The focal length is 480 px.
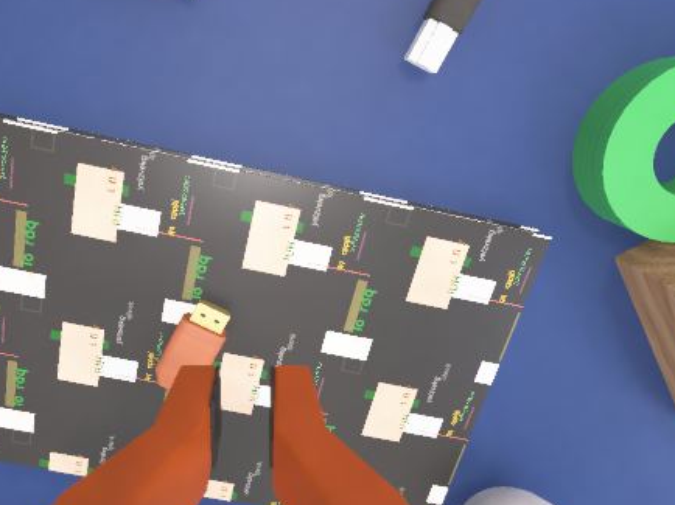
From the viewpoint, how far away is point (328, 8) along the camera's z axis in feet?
0.562

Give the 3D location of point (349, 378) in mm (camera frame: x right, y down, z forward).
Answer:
(4, 55, 216)

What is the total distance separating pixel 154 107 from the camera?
17.5cm

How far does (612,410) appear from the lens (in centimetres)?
25.1

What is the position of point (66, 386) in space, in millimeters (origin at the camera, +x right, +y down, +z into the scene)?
(-120, 59, 201)

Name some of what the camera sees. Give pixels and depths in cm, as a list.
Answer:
- book (271, 254): 19.1 cm
- plug (193, 341): 19.0 cm

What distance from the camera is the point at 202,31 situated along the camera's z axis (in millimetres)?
168

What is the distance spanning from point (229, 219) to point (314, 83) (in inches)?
2.45

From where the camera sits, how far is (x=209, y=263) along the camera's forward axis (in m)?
0.189

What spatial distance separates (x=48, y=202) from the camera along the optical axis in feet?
0.564

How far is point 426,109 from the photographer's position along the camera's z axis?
0.189 meters

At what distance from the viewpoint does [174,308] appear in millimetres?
194
